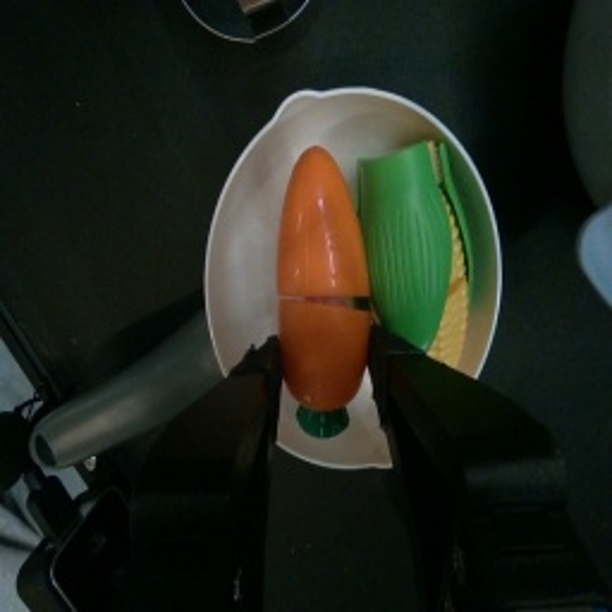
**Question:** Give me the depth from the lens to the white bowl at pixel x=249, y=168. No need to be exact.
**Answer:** ~6 inches

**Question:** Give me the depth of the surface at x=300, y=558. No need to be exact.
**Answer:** ~9 inches

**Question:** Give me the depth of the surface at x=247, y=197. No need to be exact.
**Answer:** ~6 inches

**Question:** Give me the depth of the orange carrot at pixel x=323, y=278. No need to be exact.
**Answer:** ~5 inches

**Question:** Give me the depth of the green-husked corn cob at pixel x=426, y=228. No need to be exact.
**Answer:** ~5 inches

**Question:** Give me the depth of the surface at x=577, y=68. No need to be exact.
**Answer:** ~5 inches

